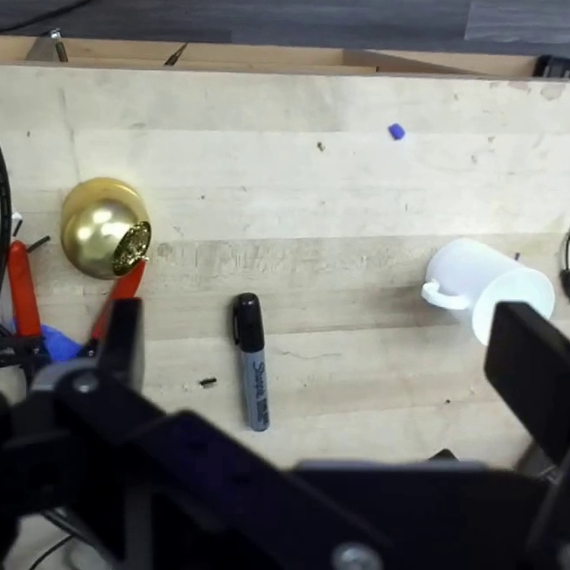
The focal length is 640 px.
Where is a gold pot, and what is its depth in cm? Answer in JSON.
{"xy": [107, 227], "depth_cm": 44.7}
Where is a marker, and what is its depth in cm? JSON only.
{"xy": [246, 304], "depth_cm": 54.7}
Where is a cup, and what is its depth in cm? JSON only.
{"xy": [476, 278], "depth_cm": 52.5}
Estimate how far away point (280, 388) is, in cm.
60.9
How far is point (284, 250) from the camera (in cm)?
55.4
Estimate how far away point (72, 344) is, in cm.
54.7
